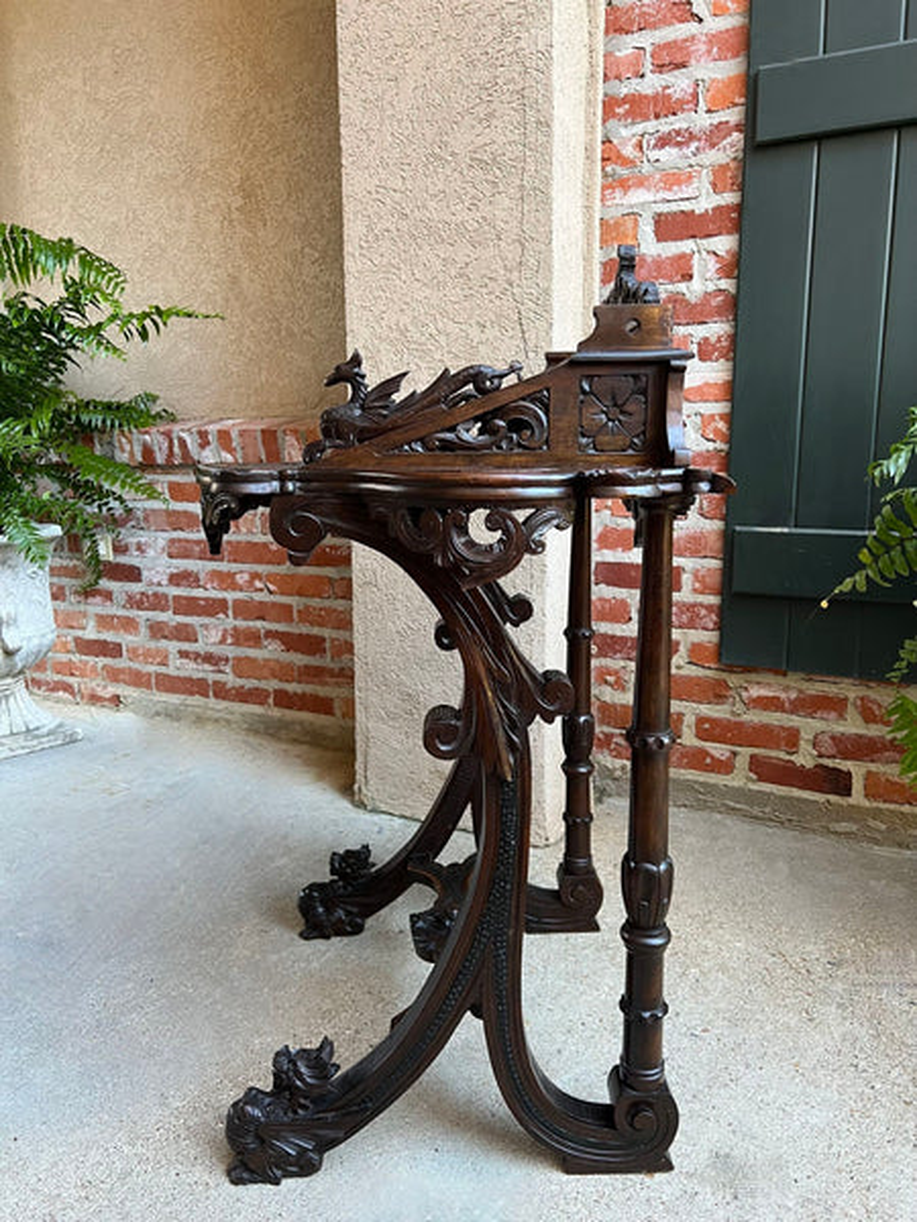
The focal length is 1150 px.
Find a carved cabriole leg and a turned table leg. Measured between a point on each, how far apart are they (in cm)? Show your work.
Carved cabriole leg: pixel (459, 966), depth ~ 139.3 cm
Turned table leg: pixel (649, 807), depth ~ 134.9 cm
Difference in the image plane ~ 29.9 cm
Depth difference = 139.3 - 134.9 = 4.4 cm
Distance = sqrt(difference in the image plane**2 + depth difference**2) = sqrt(29.9**2 + 4.4**2) = 30.2 cm
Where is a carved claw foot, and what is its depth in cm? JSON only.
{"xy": [282, 1119], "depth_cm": 138.4}
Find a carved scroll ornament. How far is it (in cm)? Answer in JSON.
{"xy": [416, 404], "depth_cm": 135.4}
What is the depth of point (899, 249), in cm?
195.9
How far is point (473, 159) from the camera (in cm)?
200.1
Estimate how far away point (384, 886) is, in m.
1.89
